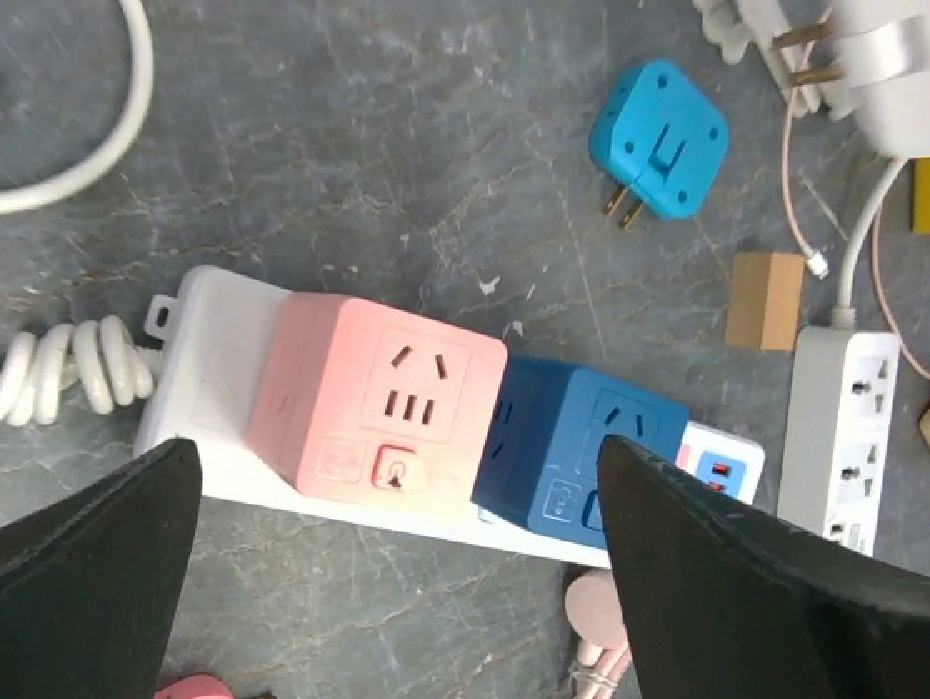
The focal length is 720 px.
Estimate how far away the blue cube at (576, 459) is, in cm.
24.6
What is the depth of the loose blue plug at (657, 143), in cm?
33.3
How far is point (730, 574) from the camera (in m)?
0.089
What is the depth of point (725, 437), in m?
0.358
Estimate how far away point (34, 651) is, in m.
0.082
